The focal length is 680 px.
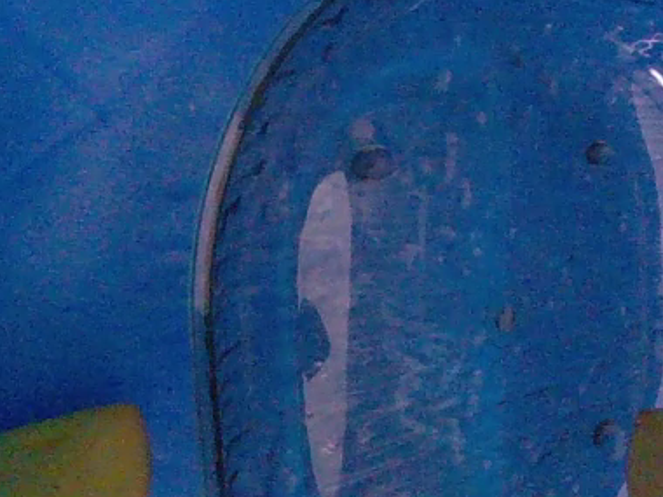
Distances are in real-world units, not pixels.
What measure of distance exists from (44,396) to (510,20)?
0.10 metres

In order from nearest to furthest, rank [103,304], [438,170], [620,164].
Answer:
[103,304]
[438,170]
[620,164]

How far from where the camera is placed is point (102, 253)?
0.324 ft

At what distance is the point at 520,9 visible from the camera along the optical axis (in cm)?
12.4

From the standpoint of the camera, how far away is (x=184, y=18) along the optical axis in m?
0.10

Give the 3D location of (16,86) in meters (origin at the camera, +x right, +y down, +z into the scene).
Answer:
(-0.041, -0.021, 0.090)

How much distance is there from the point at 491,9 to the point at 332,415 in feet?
0.26

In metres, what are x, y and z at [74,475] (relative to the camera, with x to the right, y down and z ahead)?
(-0.028, 0.025, 0.078)

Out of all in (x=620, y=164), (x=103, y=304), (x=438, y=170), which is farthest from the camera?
(x=620, y=164)

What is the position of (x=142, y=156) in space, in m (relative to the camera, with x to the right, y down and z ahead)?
(-0.027, -0.014, 0.099)

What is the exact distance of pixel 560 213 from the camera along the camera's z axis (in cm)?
13.7

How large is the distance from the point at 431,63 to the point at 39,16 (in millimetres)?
63

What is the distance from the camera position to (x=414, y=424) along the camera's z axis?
0.414ft

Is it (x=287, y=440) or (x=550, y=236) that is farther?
(x=550, y=236)

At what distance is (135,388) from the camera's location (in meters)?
0.10

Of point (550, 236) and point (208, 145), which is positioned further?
point (550, 236)

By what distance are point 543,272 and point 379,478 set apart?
0.169 feet

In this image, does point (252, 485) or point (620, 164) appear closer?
point (252, 485)

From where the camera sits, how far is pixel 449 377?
129mm

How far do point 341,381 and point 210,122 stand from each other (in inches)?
1.90

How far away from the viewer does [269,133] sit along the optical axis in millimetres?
105

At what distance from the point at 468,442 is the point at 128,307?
70 millimetres

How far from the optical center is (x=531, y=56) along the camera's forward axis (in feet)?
0.42
